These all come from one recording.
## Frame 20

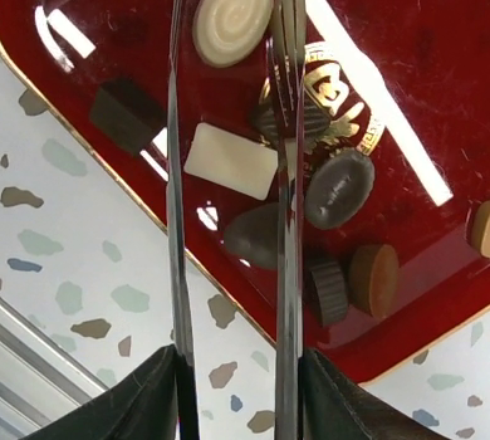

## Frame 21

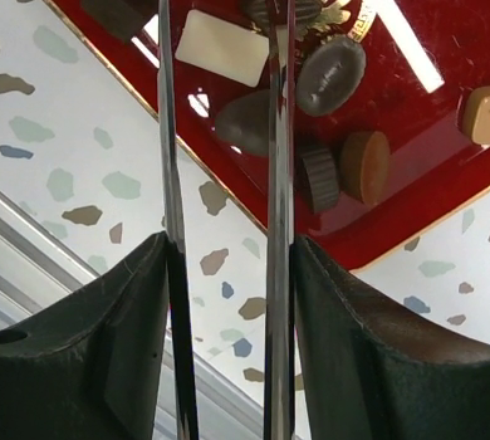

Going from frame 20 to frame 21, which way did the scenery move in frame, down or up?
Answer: up
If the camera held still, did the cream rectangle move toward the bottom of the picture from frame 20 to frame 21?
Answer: no
